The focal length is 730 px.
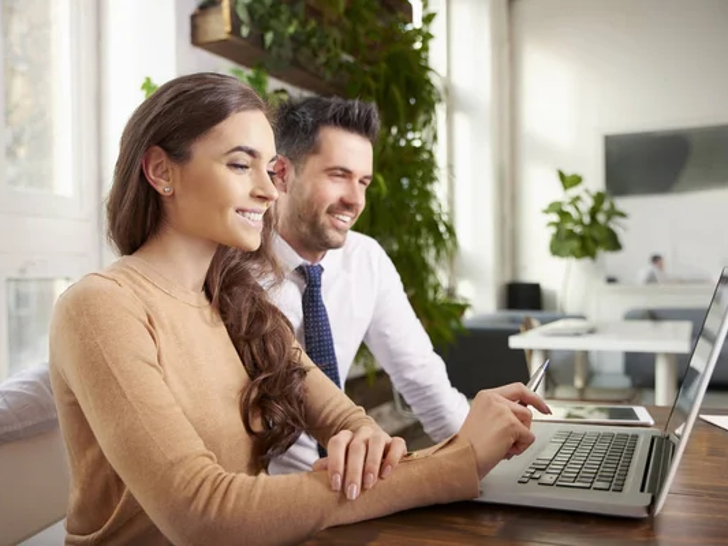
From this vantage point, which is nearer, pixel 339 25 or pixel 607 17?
pixel 339 25

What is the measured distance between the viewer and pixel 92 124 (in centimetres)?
243

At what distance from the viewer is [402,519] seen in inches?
31.4

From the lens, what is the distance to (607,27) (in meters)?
6.94

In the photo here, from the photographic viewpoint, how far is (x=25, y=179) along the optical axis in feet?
7.12

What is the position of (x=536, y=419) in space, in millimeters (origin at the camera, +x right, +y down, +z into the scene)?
(307, 262, 1296)

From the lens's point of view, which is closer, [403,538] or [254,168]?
[403,538]

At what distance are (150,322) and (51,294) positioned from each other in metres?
1.49

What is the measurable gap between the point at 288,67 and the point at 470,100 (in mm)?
4278

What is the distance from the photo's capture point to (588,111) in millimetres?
7072

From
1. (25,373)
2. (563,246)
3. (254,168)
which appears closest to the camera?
(254,168)

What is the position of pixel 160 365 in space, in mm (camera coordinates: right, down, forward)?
(-270, 122, 967)

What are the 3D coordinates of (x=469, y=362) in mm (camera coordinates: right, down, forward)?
(643, 546, 4441)

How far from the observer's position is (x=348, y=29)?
317 cm

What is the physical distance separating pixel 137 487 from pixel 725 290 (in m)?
0.76

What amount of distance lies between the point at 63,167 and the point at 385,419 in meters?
2.47

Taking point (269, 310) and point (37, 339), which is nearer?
point (269, 310)

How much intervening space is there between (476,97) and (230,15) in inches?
183

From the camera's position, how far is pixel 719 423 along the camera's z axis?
1.29 metres

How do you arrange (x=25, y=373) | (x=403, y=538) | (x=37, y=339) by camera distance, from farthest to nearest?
(x=37, y=339)
(x=25, y=373)
(x=403, y=538)

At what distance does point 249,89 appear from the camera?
1115 mm

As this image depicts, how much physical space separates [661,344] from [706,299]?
3.96m

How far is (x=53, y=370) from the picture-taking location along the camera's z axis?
37.7 inches
